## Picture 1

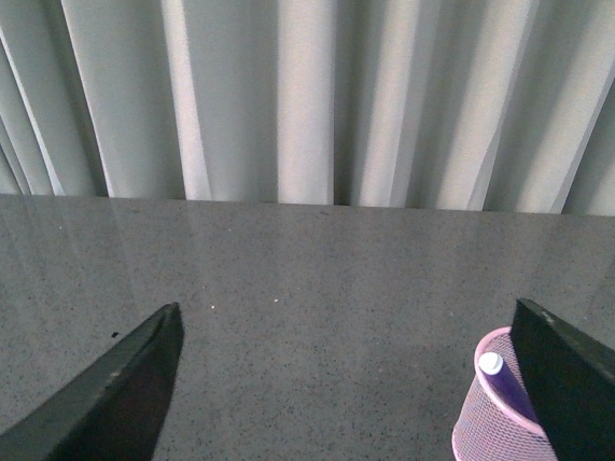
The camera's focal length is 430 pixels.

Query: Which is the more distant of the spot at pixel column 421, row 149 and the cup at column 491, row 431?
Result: spot at pixel column 421, row 149
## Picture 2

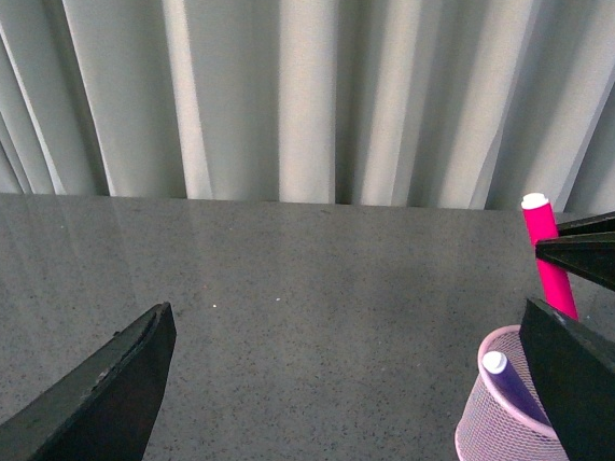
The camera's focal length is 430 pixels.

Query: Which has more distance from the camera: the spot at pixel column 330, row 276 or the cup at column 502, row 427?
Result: spot at pixel column 330, row 276
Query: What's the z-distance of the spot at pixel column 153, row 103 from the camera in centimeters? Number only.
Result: 62.8
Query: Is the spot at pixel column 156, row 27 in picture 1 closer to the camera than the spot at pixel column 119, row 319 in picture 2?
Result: no
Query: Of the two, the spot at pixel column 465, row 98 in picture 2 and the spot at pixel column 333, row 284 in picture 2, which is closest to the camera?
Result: spot at pixel column 333, row 284 in picture 2
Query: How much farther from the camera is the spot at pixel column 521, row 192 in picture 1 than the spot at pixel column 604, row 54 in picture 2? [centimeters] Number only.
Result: 14.6
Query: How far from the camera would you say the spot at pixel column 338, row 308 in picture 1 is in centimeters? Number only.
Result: 47.9
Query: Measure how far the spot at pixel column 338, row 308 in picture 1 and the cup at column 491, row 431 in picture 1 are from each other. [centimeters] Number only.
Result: 22.2
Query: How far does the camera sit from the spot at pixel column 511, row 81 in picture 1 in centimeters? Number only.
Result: 55.5
